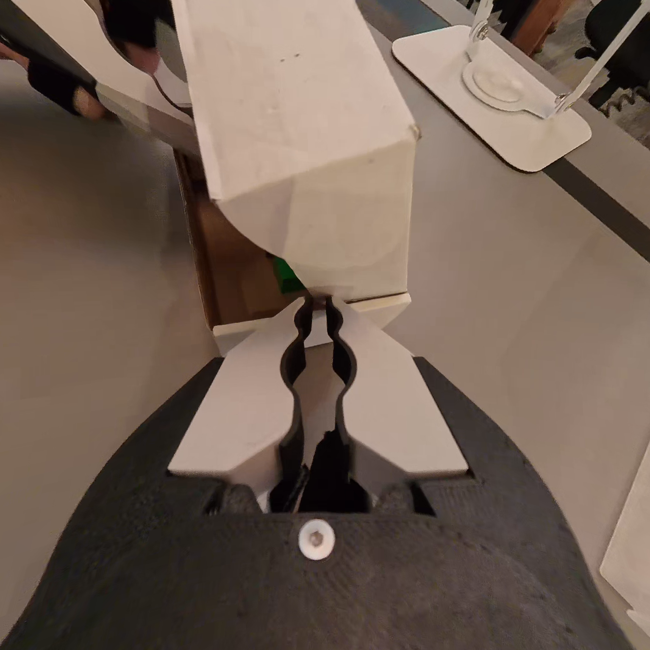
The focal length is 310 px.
more distant of the point at 639,563 / the point at 311,35: point at 639,563
camera range to the point at 233,466 (centimetres): 6.3
estimated 3D distance, the point at 453,158 to the point at 60,184 (centimetres): 33.2
the point at 582,406 distance from viewpoint (centimetres): 22.7
depth reading for the point at 277,46 (centimetres): 8.3
camera range to the point at 453,158 (centimetres): 30.7
depth at the point at 60,184 (centimetres): 20.9
